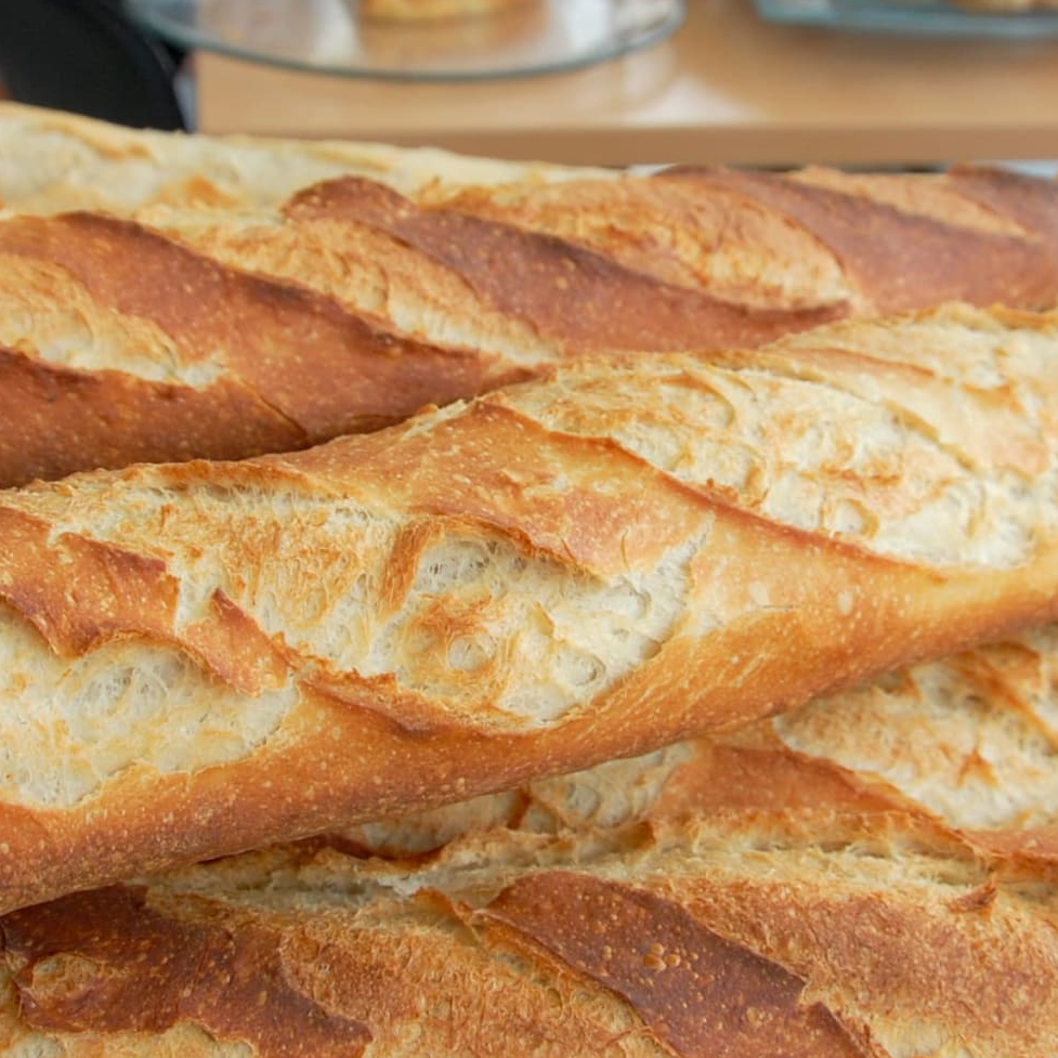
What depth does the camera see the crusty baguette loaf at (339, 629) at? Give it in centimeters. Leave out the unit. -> 48.2
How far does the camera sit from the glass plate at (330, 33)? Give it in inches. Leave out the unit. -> 39.9
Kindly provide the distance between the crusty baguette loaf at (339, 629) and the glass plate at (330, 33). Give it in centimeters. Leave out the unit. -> 59.1
